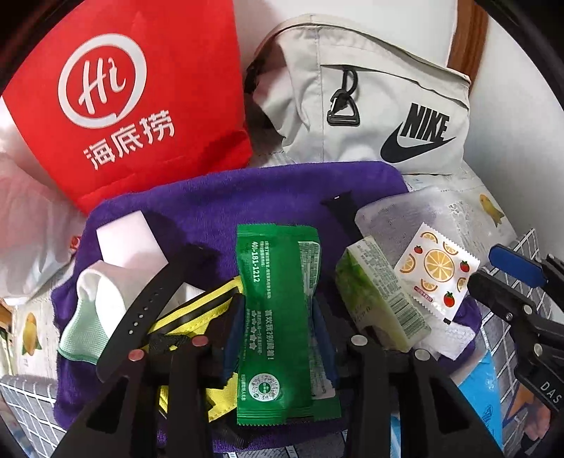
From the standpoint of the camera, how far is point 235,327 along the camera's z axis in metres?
0.09

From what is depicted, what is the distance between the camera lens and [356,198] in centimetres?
20.9

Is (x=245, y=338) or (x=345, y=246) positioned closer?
(x=245, y=338)

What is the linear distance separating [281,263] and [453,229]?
0.15m

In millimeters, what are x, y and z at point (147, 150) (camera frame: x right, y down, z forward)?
(-120, -87, 159)

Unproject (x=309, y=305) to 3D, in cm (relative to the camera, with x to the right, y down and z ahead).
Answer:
(1.7, 3.4, 11.7)

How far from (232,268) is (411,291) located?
144 millimetres

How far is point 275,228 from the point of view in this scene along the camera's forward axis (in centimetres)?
14.3

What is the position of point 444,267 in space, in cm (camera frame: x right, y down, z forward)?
(13.0, 1.8, 13.3)

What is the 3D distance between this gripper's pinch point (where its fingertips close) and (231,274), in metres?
0.06

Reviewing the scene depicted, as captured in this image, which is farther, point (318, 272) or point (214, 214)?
point (214, 214)

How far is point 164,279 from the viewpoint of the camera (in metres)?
0.13

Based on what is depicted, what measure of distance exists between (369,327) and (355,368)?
0.07 metres

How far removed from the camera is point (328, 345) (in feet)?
0.26

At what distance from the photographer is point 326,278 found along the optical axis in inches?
6.76

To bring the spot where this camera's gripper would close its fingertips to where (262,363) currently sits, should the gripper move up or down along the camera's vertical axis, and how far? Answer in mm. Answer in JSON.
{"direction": "down", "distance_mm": 25}

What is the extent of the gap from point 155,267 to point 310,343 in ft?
0.40

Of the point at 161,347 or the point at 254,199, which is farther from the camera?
the point at 254,199

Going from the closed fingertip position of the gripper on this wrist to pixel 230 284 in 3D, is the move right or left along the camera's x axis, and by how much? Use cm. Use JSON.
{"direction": "left", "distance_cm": 2.8}

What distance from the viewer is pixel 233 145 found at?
193 mm

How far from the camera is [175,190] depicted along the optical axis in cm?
18.3

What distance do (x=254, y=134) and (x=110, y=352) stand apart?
11.06 inches

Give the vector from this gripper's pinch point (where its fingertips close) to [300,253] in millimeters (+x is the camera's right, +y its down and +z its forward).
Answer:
(14, -29, 3)

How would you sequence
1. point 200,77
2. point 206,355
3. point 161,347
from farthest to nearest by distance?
point 200,77 > point 161,347 > point 206,355

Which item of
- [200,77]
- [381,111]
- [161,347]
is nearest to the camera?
[161,347]

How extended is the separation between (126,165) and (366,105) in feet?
0.79

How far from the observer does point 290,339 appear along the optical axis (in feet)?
0.34
